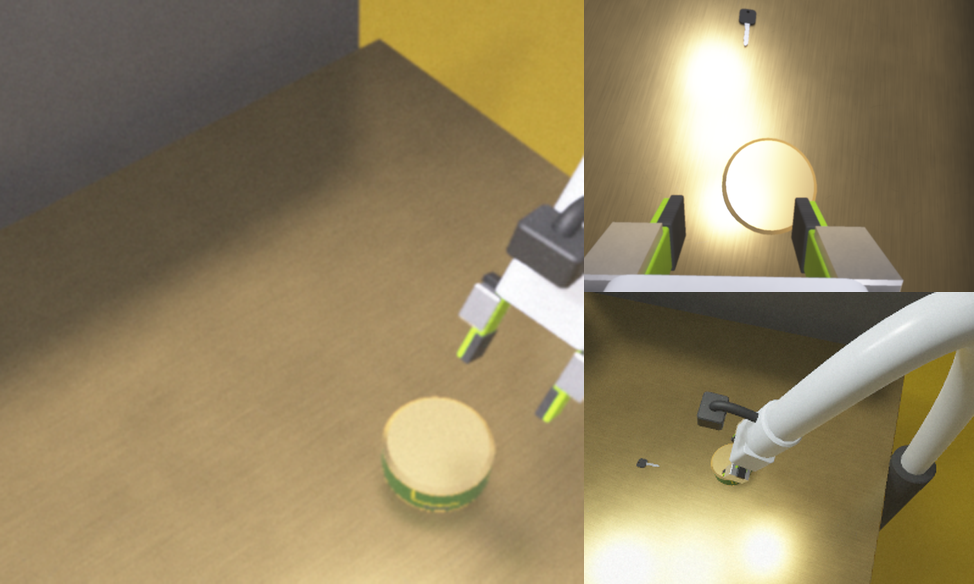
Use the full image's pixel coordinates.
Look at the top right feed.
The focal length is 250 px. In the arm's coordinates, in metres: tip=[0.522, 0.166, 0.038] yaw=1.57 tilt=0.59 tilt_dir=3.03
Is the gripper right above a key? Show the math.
Key: at (747, 21)
Where the gripper would land: (731, 214)
Offset right in the picture ~ 0.012 m
Offset up in the picture ~ 0.221 m
Picture right, in the arm's axes = (cos(yaw), sin(yaw)) = (cos(1.57), sin(1.57)) = (0.001, 1.000)
Picture up, in the arm's axes = (-sin(yaw), cos(yaw)) = (-1.000, 0.001)
Move = offset right * picture right + offset up * picture up = 0.012 * (0.001, 1.000) + 0.221 * (-1.000, 0.001) = (-0.221, 0.012) m
New position = tip + move = (0.522, 0.166) + (-0.221, 0.012) = (0.301, 0.178) m
Length of the move = sqrt((-0.221)**2 + 0.012**2) = 0.221 m
Lined up (within 0.02 m)? 0.221 >= 0.02, so no
